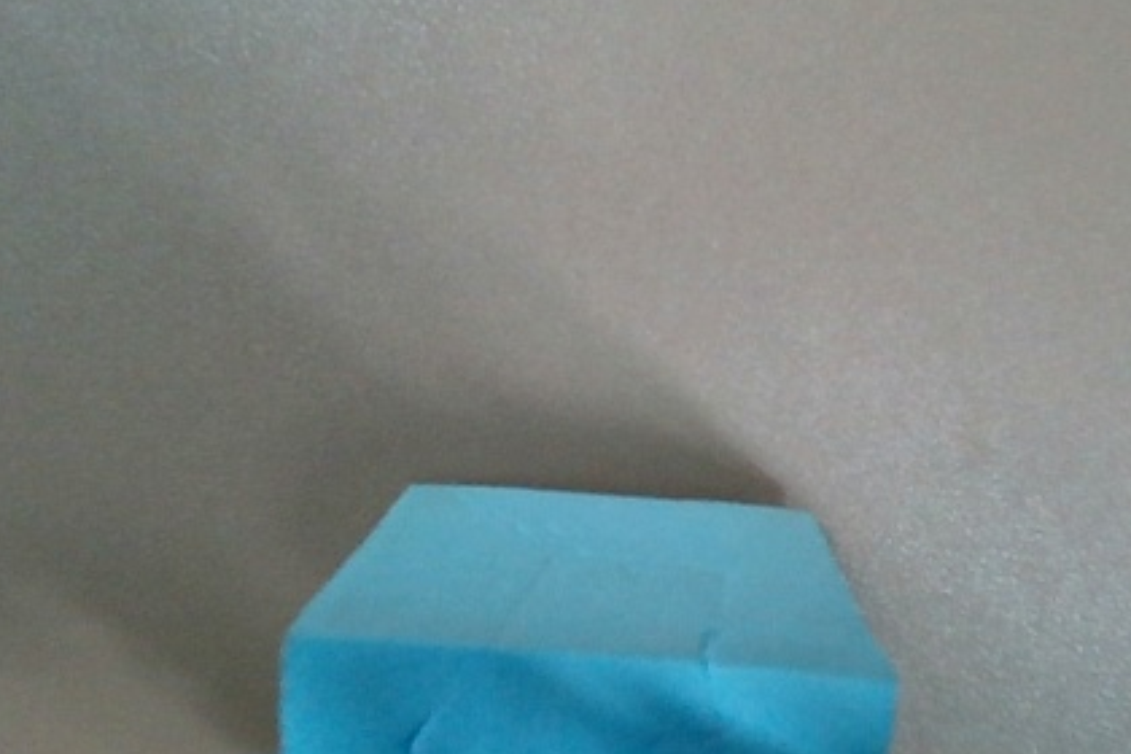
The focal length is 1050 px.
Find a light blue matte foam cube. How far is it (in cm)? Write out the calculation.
Position in the image: (588, 723)
Edges: (284, 733), (889, 733)
Size in the image = 889 - 284 = 605 px
Real size ≈ 6.1 cm
Distance from the camera = focal length * real size / size in the image = 1050 * 6.1 / 605 = 10.6 cm
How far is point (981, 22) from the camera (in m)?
0.161
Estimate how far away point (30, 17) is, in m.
0.151
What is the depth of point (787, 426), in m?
0.166
